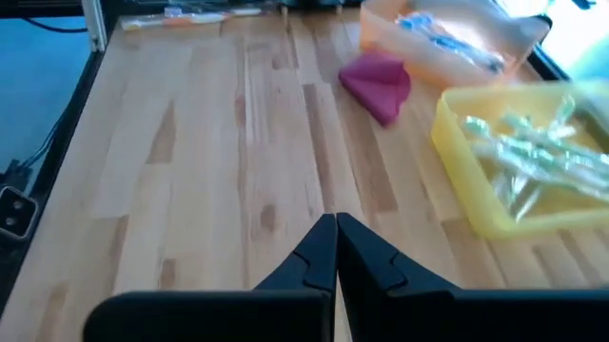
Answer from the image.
What's the length of the vector from the surface at (153, 129) to the surface at (526, 28)? Tell me briefly. Answer: Approximately 60.7 cm.
Please report the distance between the lens and the surface at (153, 129). Tell me briefly. Answer: Around 41.1 cm.
Work out whether the surface at (526, 28) or the surface at (383, 276) is the more distant one. Tell me briefly. Answer: The surface at (526, 28), I'd say.
Work out how far the surface at (549, 225) is from the camera's viewpoint. Tell me briefly. Answer: Maybe 31.2 cm.
I'm trying to tell which is farther from the camera, the surface at (289, 57) or the surface at (357, 131). Answer in a sentence. Answer: I'd go with the surface at (289, 57).
Please report the distance between the lens and the surface at (43, 326). Tell me briefly. Answer: Roughly 27.6 cm from the viewpoint.
